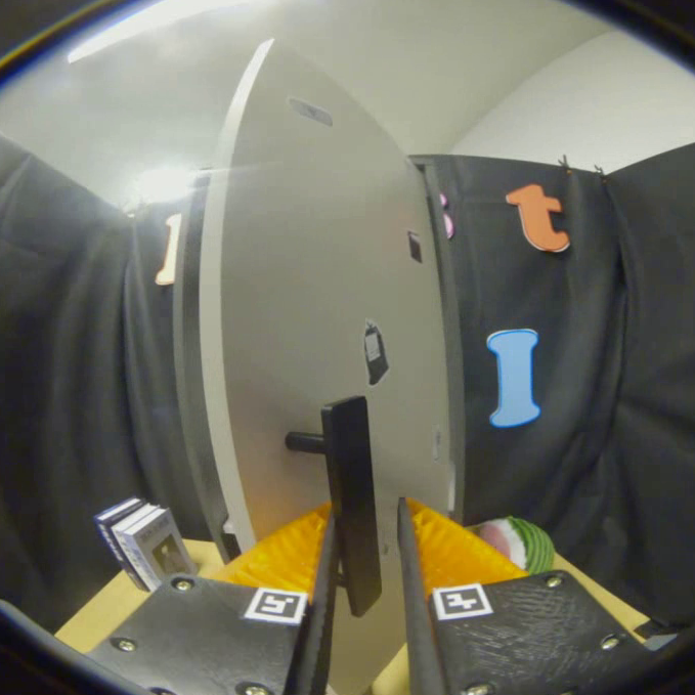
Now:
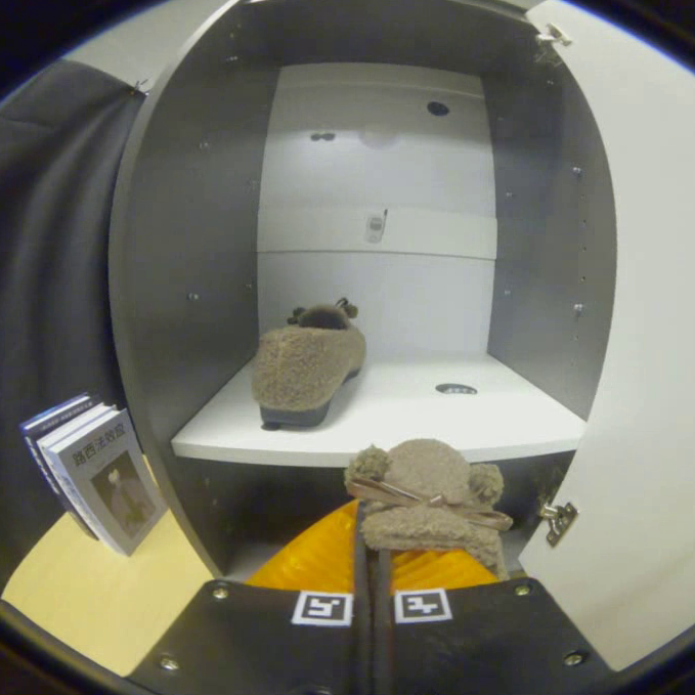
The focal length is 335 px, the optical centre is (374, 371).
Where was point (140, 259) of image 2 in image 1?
[202, 449]
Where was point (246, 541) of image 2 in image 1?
hidden
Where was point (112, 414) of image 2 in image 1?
[159, 511]
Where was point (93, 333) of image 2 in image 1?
[120, 443]
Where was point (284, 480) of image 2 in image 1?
hidden
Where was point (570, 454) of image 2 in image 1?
hidden
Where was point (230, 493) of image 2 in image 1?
hidden
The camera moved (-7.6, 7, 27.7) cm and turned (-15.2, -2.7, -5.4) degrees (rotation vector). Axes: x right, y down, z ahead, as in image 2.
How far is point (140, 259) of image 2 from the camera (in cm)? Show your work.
Match in image 1: (202, 449)
Lens distortion: too large to triangulate
Depth ≈ 16.4 cm
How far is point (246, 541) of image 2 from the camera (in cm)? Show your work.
Match in image 1: hidden, so can't triangulate
Depth ≈ 32.1 cm
